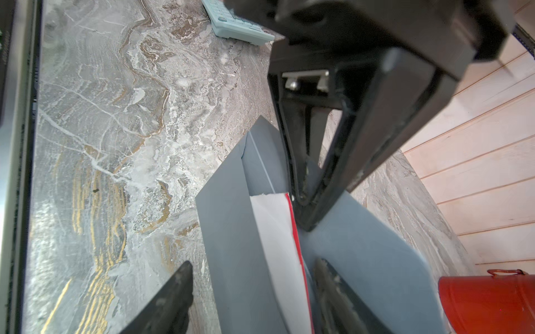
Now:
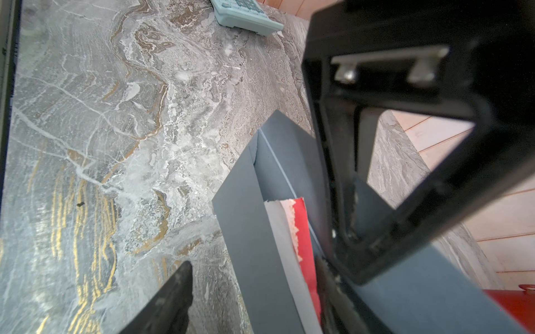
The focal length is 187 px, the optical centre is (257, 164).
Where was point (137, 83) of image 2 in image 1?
[142, 89]
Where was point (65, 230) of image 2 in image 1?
[83, 211]
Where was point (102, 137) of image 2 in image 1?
[113, 134]
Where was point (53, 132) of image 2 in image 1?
[72, 130]
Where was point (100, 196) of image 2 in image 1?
[112, 185]
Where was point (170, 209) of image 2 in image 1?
[172, 197]
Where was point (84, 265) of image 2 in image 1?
[99, 240]
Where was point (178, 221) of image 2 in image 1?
[178, 207]
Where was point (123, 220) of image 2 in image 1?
[131, 205]
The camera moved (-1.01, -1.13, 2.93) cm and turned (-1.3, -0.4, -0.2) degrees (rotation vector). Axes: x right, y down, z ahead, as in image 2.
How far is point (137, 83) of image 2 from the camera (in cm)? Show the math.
Same point in image 1: (142, 89)
Lens distortion: small
With the camera's turn undone = (142, 89) rotated by (1.3, 0.4, 0.2) degrees = (143, 84)
Parallax in x = 143 − 137 = 6 px, too small to triangulate
Depth ≈ 22.0 cm
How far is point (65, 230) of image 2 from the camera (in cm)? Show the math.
Same point in image 1: (83, 211)
Lens distortion: small
With the camera's turn undone = (83, 211) rotated by (1.3, 0.4, 0.2) degrees = (86, 206)
Parallax in y = 206 − 230 = -24 px
Pixels from centre = 206 − 164 = 42 px
Depth = (focal length × move down − pixels from centre × move ahead) / parallax = (187 × (-1.13) − 42 × 2.93) / (-24) = (-211.31 − 123.06) / (-24) = -334.37 / (-24) = 13.9 cm
